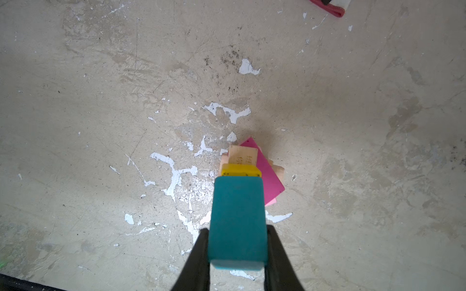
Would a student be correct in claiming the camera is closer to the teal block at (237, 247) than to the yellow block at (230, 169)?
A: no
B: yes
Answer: B
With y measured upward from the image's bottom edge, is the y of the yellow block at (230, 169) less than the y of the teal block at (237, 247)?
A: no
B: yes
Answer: A
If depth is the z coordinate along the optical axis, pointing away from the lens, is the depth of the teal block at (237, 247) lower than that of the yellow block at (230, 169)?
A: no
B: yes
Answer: B
